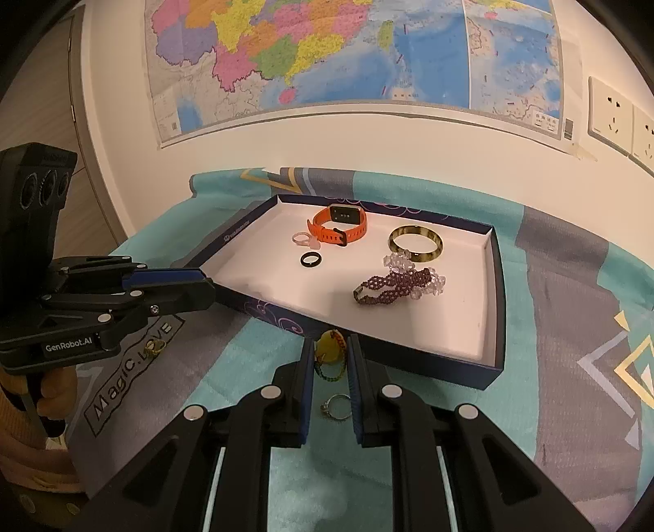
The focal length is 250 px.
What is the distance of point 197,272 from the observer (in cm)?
15.5

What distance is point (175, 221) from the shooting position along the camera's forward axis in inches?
16.23

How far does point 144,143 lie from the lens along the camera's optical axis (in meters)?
0.580

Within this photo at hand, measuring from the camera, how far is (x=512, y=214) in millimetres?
261

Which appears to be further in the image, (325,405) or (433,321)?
(433,321)

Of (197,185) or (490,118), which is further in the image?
(197,185)

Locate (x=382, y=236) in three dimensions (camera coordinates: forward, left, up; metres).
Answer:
(0.288, -0.063, 0.055)

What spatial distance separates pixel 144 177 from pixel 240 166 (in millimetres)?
590

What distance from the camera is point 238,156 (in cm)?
45.1

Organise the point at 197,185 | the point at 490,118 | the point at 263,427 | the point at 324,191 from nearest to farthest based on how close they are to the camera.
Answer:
the point at 263,427
the point at 490,118
the point at 324,191
the point at 197,185

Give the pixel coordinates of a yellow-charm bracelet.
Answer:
[329, 352]

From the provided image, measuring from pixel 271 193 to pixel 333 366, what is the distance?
0.402 metres

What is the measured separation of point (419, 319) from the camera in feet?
0.643

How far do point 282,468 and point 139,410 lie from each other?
0.443ft

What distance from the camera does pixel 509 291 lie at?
0.204m

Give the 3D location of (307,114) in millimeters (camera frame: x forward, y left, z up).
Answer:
(333, 33, 268)

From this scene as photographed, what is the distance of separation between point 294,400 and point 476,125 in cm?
35.2

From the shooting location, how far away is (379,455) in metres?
0.124
